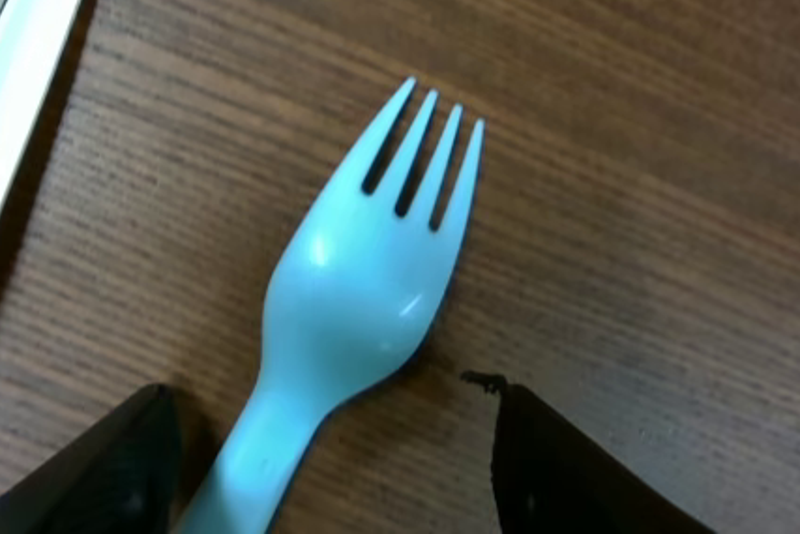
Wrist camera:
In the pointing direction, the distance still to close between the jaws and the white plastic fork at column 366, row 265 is 1.5 centimetres.
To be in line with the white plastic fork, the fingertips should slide 0.5 centimetres right.
